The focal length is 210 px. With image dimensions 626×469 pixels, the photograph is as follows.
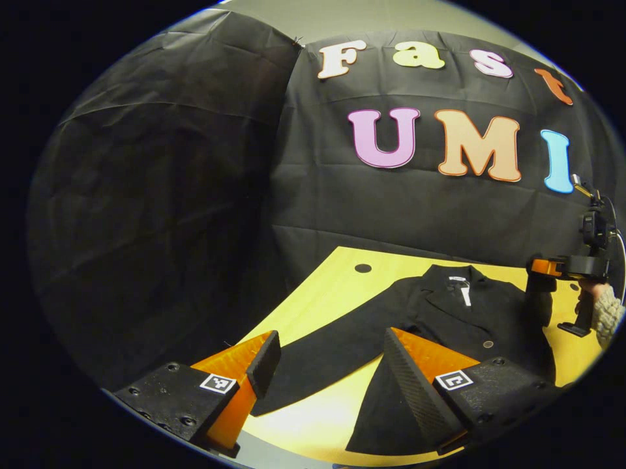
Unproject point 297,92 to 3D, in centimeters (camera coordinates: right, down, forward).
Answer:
(-10.2, -84.9, 84.2)

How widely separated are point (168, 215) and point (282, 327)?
1.381 ft

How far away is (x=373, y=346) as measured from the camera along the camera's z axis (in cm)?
30.3

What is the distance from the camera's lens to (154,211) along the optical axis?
1.317 ft

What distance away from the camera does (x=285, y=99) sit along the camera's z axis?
85.3 centimetres

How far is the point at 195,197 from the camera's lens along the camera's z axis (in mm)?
533

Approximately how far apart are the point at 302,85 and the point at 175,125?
2.534 ft

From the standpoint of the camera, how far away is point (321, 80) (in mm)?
767

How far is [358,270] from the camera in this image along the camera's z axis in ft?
1.872

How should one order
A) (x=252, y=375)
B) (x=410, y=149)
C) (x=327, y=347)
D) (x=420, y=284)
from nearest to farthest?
(x=252, y=375) → (x=327, y=347) → (x=420, y=284) → (x=410, y=149)

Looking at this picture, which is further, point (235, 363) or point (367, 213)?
point (367, 213)

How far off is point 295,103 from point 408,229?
0.900 m

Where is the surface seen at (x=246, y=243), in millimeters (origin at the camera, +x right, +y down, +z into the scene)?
(-274, 41, 822)

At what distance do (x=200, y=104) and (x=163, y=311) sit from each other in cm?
67.6

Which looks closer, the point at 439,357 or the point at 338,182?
the point at 439,357

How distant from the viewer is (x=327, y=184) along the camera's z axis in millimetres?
891

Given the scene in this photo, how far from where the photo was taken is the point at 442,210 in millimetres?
667

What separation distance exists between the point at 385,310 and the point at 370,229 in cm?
50.2

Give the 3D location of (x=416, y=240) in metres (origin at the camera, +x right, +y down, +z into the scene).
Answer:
(0.412, 0.025, 0.754)

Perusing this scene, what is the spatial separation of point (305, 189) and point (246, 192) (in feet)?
0.929

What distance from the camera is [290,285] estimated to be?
1092 millimetres

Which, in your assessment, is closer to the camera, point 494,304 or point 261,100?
point 494,304

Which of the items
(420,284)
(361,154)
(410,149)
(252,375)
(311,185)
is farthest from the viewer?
(311,185)
